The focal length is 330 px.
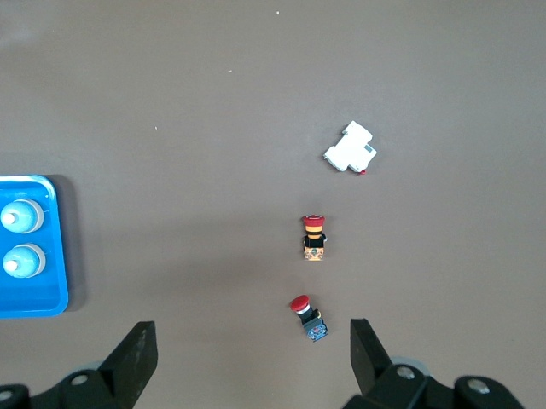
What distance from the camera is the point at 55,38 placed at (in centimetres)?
58.4

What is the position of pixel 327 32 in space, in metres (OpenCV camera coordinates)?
(0.090, -0.298, 0.564)

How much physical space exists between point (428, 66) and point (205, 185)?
442mm

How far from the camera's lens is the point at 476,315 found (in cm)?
60.6

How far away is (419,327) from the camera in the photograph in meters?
0.613

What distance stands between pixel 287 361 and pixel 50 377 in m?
0.475

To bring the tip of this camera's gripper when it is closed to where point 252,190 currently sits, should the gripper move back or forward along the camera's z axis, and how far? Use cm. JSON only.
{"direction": "forward", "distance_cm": 43.4}

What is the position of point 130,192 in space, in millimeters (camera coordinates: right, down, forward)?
(-266, -24, 608)

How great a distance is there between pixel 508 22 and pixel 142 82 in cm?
63.7

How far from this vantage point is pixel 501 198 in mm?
581

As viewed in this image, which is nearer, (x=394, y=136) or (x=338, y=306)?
(x=394, y=136)

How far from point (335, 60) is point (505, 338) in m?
0.597

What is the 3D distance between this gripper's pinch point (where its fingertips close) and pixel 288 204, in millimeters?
440

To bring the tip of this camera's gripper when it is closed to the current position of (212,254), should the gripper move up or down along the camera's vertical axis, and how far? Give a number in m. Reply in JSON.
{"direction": "down", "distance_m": 0.030}

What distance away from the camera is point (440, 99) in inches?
22.36

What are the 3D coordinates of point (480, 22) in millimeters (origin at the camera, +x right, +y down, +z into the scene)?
(347, -310, 552)

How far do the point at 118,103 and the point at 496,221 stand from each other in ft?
2.338

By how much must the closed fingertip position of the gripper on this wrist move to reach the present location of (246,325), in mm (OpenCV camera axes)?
(-44, 167, 462)

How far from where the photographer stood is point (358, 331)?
5.36 inches

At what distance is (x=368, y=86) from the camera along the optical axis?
0.571 m

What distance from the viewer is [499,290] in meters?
0.599

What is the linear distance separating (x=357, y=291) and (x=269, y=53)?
18.00 inches

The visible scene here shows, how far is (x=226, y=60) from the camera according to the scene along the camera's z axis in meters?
0.576

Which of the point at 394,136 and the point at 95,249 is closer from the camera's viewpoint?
the point at 394,136
